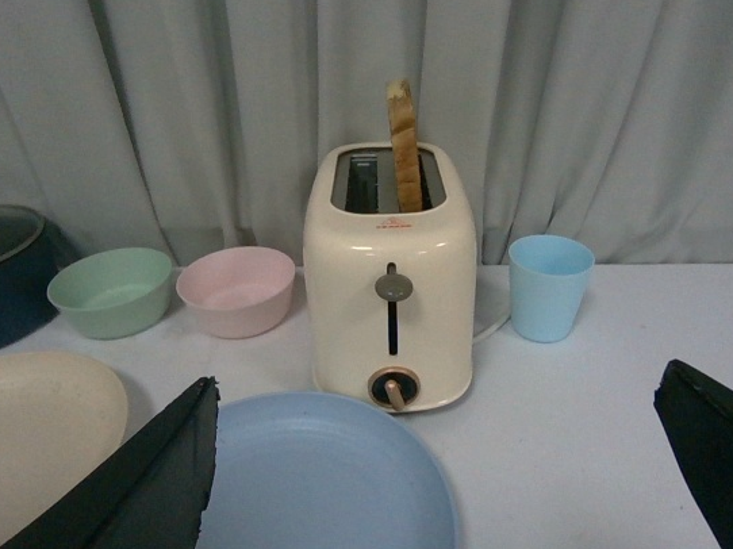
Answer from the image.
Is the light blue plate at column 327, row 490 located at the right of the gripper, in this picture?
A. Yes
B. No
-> B. No
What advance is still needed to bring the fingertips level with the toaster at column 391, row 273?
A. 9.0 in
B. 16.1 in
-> A. 9.0 in
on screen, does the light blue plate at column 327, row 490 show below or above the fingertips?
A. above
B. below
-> B. below
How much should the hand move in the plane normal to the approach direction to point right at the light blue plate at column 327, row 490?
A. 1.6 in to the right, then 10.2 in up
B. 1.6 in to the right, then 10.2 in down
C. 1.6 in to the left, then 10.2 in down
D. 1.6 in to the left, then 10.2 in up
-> C. 1.6 in to the left, then 10.2 in down
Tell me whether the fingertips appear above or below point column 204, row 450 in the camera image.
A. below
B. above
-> B. above
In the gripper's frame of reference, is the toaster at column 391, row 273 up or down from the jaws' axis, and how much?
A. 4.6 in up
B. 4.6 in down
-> B. 4.6 in down
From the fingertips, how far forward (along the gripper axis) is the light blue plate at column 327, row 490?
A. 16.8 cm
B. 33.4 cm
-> A. 16.8 cm
